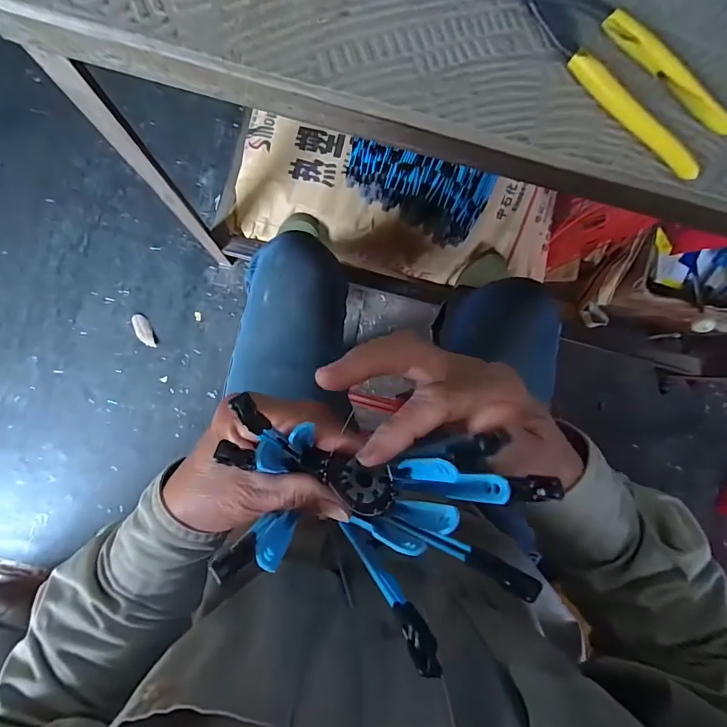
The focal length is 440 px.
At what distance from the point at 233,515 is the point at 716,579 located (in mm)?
294

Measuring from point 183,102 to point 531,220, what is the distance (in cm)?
78.4

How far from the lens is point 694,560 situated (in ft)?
0.874

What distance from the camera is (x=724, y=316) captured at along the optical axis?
2.941ft

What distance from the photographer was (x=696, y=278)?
90.3 centimetres

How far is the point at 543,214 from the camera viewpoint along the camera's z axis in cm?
88.9

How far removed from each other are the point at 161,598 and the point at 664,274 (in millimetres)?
989

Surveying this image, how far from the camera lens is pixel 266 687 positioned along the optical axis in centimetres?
18.3

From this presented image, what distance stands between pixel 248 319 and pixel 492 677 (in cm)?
38.0

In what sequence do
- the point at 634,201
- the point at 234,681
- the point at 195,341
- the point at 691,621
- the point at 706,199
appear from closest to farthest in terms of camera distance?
1. the point at 234,681
2. the point at 691,621
3. the point at 706,199
4. the point at 634,201
5. the point at 195,341

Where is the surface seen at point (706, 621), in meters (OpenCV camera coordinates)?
(0.199, 0.150, 0.275)

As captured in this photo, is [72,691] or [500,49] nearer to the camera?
[72,691]

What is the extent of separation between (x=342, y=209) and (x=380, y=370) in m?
0.687

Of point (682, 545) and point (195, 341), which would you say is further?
point (195, 341)

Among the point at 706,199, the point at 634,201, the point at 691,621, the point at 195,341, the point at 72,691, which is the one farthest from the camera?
the point at 195,341

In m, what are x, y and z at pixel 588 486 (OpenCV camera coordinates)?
(0.129, 0.071, 0.266)

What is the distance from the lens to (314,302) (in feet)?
1.525

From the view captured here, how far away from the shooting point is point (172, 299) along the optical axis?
0.967 meters

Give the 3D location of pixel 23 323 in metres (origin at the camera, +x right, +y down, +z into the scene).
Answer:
(-0.749, -0.089, 0.924)

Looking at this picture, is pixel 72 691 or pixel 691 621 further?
pixel 691 621

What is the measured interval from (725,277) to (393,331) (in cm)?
64.6

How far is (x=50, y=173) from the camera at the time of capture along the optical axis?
0.927 meters

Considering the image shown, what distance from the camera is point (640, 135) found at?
0.964 ft
